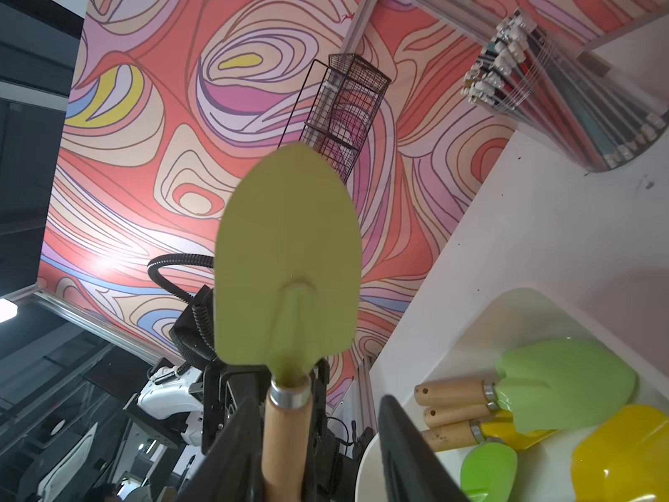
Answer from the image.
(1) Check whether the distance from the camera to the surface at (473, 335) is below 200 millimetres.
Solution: No.
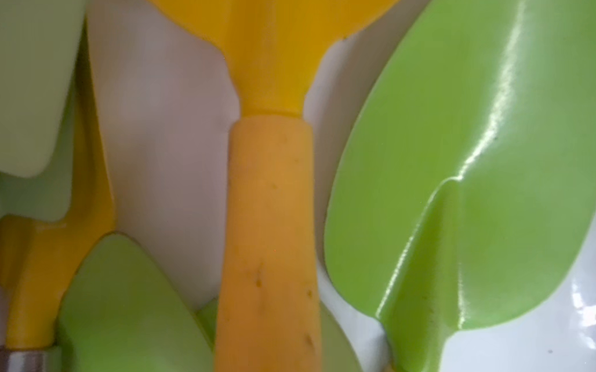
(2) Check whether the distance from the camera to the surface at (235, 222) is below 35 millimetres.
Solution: No.
